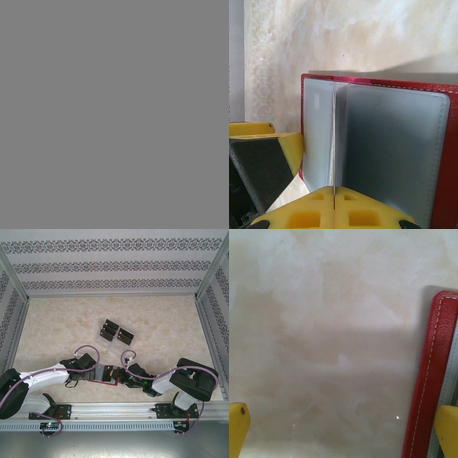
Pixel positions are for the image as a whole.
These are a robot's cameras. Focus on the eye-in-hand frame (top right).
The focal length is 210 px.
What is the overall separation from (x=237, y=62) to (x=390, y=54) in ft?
2.002

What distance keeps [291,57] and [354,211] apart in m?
0.202

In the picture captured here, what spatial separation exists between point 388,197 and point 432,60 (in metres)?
0.066

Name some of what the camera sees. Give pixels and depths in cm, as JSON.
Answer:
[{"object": "thin credit card", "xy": [334, 144], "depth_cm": 13.3}]

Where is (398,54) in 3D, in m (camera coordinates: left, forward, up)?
(-0.028, 0.105, 0.030)

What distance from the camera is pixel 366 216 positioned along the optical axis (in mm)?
71

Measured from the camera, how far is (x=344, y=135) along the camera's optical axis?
0.432ft

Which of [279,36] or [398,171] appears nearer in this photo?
[398,171]

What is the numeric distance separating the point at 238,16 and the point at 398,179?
69.2 cm

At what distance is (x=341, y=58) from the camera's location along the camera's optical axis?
0.149 m

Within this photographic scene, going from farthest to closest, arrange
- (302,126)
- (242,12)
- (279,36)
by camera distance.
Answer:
(242,12) → (279,36) → (302,126)

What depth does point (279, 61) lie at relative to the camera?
27.4 cm

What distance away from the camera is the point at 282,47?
0.267 meters

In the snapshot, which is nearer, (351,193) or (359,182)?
(351,193)

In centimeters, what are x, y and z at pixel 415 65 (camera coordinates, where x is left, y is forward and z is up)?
(-3.3, 9.6, 2.2)

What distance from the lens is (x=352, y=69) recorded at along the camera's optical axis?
138 mm

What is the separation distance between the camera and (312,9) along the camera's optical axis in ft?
0.623

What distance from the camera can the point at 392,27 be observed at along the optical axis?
108mm
